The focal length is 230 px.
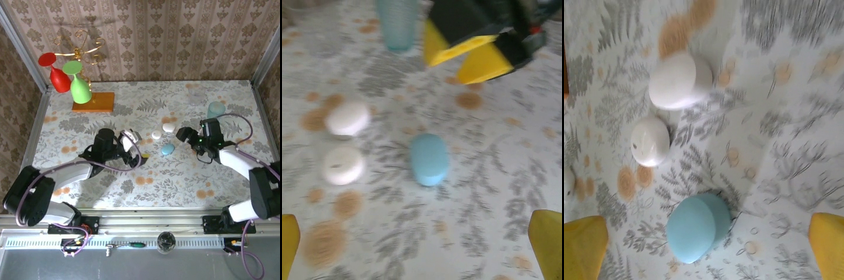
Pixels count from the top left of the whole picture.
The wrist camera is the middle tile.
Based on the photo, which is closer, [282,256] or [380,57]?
[282,256]

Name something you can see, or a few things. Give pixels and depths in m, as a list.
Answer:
- charging case [429, 158]: 0.242 m

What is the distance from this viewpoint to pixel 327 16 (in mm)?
377

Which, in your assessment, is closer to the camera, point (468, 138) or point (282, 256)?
point (282, 256)

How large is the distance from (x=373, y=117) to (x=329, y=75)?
138mm

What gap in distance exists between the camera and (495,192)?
247mm

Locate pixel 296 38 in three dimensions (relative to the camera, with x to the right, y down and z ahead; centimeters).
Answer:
(-26.6, -21.6, 47.1)

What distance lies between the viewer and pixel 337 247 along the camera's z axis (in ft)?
0.679

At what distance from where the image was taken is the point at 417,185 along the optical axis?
0.822ft

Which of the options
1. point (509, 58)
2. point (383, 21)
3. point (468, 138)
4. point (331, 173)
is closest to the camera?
point (331, 173)

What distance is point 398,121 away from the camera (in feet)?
1.029

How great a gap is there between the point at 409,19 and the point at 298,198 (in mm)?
330

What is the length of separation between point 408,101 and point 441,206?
0.169 m

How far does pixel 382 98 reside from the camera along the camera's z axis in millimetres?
345

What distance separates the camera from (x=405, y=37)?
16.30 inches

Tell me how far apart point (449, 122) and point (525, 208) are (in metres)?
0.137

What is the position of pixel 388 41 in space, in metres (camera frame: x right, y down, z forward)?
(-0.062, -0.183, 0.422)

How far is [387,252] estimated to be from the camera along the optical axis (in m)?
0.206
